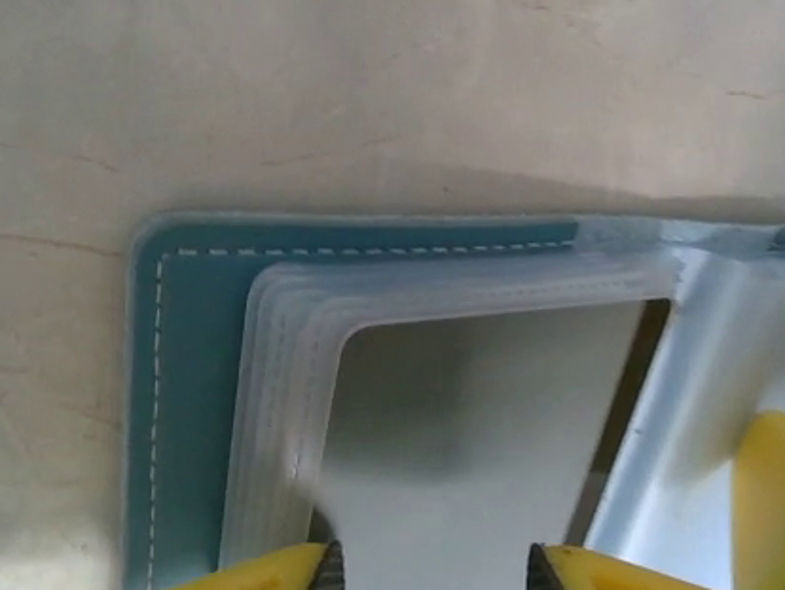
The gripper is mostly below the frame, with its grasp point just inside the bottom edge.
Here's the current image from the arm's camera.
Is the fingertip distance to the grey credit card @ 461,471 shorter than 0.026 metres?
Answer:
yes
